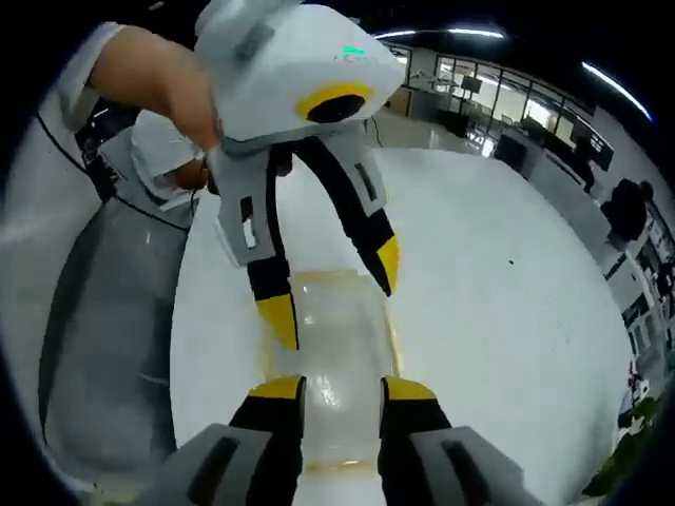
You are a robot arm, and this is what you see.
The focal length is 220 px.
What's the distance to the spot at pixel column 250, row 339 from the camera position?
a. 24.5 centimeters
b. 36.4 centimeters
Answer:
a
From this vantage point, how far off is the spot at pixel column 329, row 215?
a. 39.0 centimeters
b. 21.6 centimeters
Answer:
a
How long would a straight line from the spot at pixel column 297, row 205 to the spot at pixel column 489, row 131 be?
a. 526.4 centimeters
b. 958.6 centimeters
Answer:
a
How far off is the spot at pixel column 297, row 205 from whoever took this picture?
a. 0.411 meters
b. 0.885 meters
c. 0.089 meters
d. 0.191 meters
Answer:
a
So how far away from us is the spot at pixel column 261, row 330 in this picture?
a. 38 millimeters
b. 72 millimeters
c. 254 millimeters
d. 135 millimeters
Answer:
c
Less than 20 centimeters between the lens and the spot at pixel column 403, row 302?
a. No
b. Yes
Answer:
a
